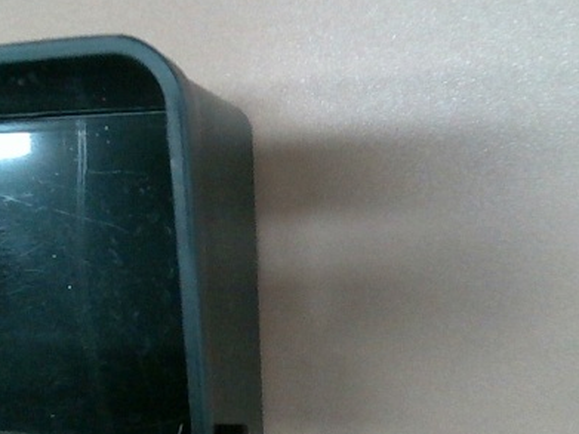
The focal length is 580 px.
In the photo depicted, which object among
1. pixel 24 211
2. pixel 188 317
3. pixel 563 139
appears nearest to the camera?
pixel 188 317

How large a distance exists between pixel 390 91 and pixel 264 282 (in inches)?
3.36

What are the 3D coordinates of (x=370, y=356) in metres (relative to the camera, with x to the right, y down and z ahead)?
(0.031, 0.054, 0.222)

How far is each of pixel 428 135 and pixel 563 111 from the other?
44 mm

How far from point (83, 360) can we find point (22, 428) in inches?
1.90

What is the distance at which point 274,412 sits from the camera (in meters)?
0.234

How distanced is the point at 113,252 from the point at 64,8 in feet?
0.316

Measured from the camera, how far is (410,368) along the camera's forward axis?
0.722ft

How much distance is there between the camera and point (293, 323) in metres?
0.226

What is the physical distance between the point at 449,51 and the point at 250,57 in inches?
2.72

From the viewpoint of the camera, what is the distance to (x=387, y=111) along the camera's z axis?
207 millimetres

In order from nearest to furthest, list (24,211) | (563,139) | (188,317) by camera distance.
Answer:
(188,317)
(563,139)
(24,211)

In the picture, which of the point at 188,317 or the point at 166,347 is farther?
the point at 166,347

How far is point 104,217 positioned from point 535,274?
159 millimetres

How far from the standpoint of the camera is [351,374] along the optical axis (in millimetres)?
225

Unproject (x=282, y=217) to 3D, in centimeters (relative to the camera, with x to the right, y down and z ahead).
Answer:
(-0.3, 0.0, 22.0)

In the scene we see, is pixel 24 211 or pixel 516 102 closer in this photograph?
pixel 516 102

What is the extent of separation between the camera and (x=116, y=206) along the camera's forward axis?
0.214m

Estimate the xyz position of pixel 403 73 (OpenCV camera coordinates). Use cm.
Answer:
(3.9, -5.0, 20.4)

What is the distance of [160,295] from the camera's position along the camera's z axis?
0.716 feet

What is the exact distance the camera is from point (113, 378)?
230mm

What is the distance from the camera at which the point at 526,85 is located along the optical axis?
0.199 meters
